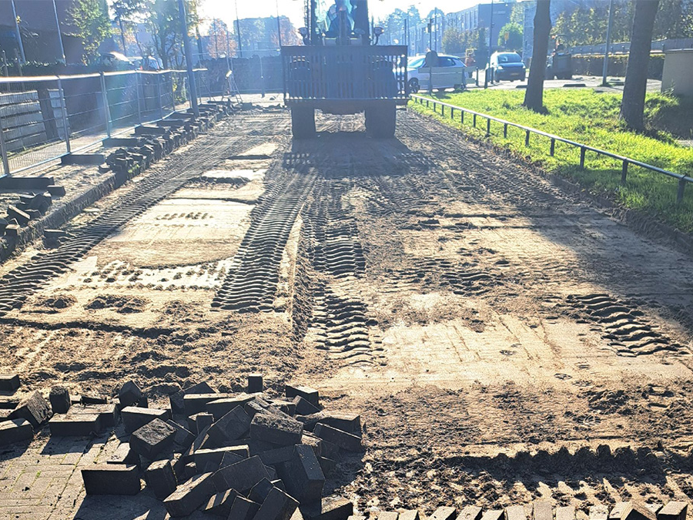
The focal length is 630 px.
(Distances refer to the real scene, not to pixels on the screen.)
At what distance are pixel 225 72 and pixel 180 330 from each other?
36.7m

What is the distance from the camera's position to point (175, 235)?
873 centimetres

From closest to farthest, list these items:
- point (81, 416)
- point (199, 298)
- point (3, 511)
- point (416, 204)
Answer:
point (3, 511)
point (81, 416)
point (199, 298)
point (416, 204)

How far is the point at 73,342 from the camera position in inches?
223

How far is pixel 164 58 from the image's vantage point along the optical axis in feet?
133

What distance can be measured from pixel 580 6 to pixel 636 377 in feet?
201

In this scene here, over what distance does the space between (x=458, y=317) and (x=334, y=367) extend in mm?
1469

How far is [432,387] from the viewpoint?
186 inches

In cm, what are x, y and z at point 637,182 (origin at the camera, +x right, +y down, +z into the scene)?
(488, -131, 1027)

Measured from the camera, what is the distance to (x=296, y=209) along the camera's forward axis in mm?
9974

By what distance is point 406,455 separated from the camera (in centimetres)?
397

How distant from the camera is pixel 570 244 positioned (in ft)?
26.1

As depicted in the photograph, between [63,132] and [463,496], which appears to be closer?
[463,496]

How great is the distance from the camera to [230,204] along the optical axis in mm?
10418

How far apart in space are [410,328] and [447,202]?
4889mm

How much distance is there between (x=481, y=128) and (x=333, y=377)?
1518 centimetres

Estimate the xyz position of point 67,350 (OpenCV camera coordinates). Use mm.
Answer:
(-2370, 774, 5508)

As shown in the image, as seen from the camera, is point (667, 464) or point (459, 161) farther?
point (459, 161)

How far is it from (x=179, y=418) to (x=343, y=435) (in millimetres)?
1175

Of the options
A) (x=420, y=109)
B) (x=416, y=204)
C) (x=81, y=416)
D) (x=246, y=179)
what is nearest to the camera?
(x=81, y=416)

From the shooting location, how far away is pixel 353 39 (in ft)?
59.1

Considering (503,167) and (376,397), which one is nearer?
(376,397)

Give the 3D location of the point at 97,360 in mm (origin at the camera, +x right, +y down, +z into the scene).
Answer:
(-2049, 832, 5320)
